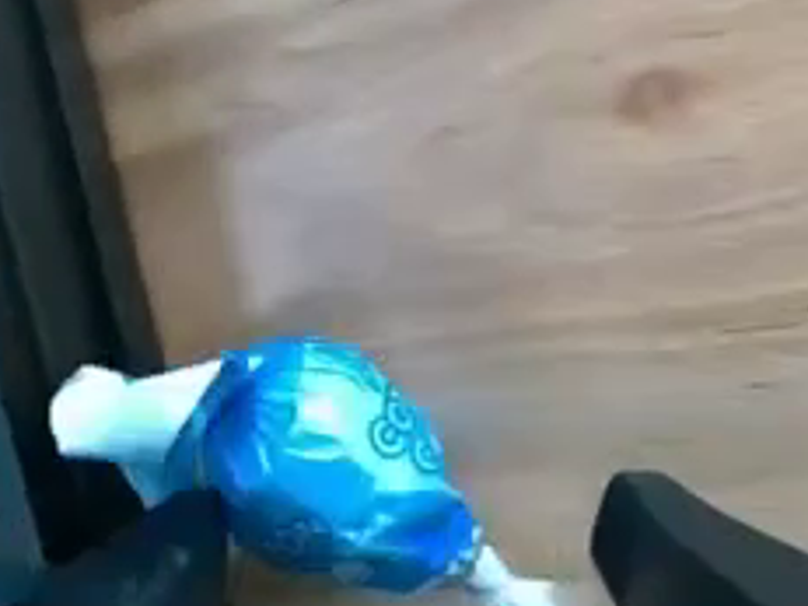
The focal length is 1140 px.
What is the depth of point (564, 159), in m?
0.102
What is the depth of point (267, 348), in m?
0.104
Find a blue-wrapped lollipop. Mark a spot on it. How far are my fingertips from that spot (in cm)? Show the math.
Where the fingertips would meet: at (445, 545), depth ≈ 11.0 cm
Blue-wrapped lollipop: at (281, 425), depth ≈ 9.8 cm
Ahead = object depth − fingertip depth = 9.8 − 11.0 = -1.2 cm
Right of the fingertips ≈ -1.5 cm
Down from the fingertips ≈ -1.2 cm
Total distance = √(ahead² + right² + down²) = √((-1.2)² + (-1.5)² + (-1.2)²) = 2.3 cm
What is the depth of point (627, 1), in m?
0.097
